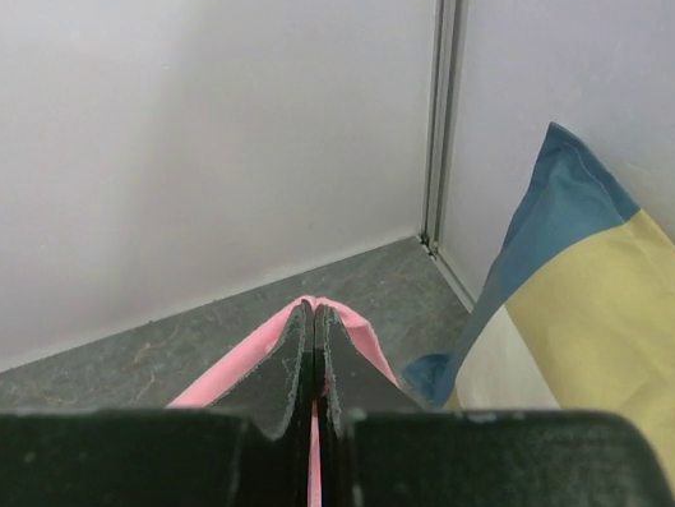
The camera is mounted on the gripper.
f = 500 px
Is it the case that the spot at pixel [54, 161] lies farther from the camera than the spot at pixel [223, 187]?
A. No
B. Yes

A

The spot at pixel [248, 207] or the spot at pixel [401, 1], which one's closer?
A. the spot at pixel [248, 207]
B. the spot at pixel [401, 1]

B

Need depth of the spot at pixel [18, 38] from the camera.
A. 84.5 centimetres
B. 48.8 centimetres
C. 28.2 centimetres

B

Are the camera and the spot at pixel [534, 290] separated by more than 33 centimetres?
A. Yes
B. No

A

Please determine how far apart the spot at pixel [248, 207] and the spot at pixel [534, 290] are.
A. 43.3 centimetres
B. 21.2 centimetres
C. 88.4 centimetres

A

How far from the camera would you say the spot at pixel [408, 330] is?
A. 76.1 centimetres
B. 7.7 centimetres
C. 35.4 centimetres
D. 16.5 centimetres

A

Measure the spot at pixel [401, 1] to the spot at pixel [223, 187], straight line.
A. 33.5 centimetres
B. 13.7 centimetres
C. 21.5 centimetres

A

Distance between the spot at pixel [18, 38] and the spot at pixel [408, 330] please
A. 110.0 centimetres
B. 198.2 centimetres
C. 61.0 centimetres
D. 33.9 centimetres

C

